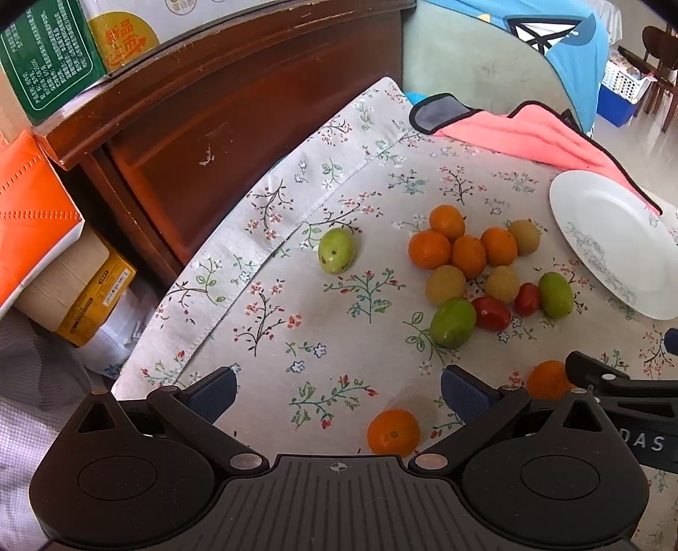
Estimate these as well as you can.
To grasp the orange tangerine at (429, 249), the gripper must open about 3.1 cm.
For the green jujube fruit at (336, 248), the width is 2.6 cm.
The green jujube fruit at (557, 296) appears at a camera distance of 19.1 cm.
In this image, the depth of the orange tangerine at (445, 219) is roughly 23.1 cm.
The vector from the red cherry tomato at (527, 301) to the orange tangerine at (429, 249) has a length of 8.2 cm.
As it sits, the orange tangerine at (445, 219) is 2.7 cm tall.
